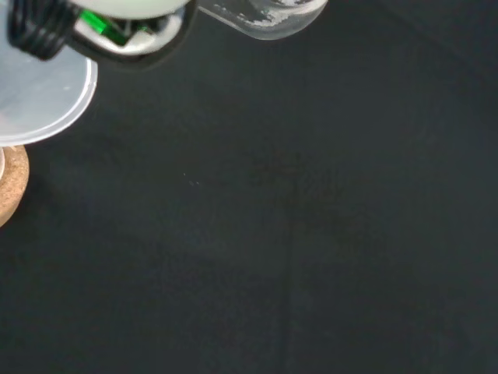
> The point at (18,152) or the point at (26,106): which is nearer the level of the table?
point at (18,152)
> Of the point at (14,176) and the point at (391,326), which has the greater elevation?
point at (14,176)
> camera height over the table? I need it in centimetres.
33.1
